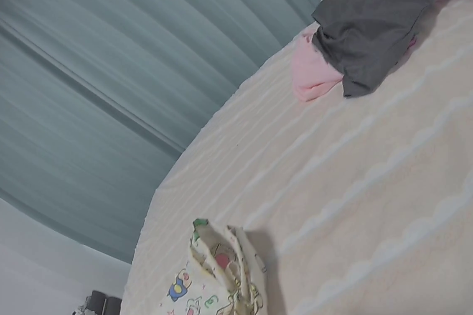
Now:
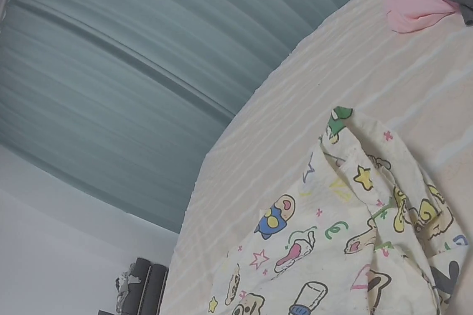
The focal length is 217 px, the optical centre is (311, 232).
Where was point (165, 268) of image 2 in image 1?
[119, 303]
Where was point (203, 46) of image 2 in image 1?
[154, 82]
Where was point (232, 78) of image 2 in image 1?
[181, 114]
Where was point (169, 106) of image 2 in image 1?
[122, 140]
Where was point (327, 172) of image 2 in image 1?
[197, 264]
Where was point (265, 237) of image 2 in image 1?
[174, 300]
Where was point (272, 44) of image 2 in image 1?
[218, 81]
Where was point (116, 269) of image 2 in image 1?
[72, 302]
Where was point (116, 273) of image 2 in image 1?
[73, 307]
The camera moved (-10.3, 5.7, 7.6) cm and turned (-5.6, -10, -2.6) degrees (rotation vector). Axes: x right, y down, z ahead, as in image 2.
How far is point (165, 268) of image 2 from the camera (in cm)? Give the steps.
In image 1: (119, 303)
Lens distortion: too large to triangulate
Estimated depth ≈ 204.3 cm
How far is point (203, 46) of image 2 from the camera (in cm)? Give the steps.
In image 1: (154, 82)
Lens distortion: too large to triangulate
Estimated depth ≈ 100.3 cm
